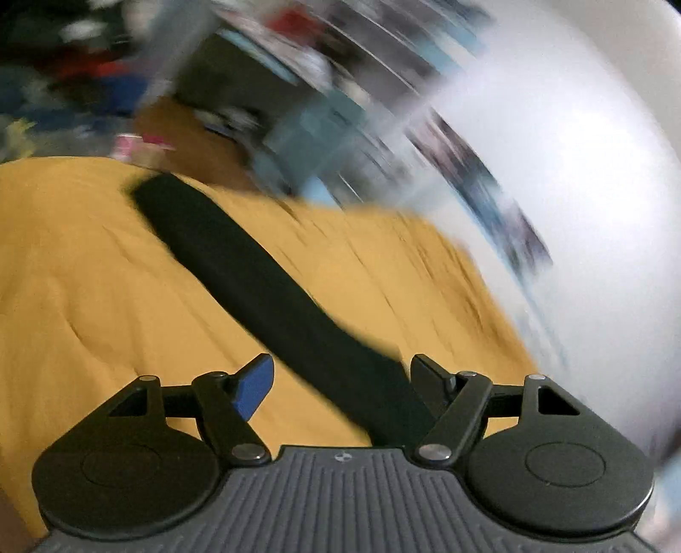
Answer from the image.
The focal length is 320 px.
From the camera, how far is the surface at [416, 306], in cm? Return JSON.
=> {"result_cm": 107.3}
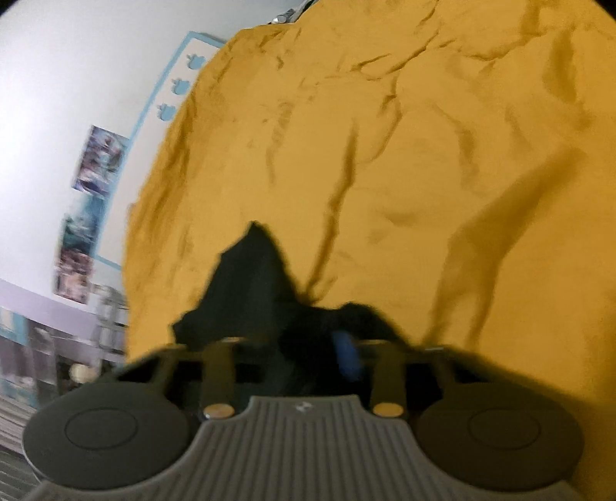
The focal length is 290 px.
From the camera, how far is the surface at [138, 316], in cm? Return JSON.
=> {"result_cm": 121.9}
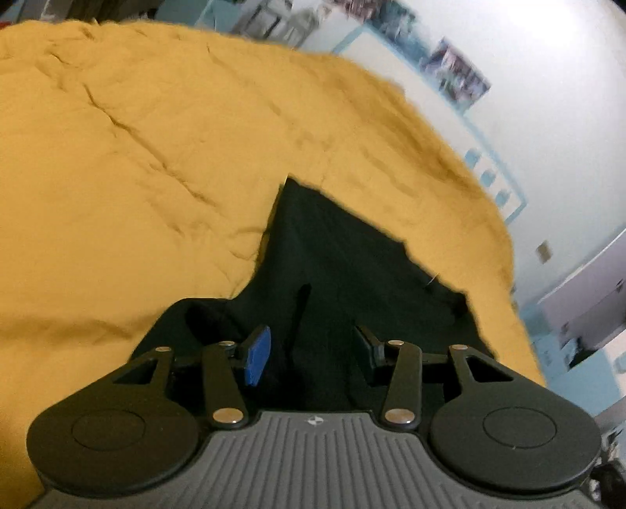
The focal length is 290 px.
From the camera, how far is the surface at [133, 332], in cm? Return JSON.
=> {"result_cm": 12.2}
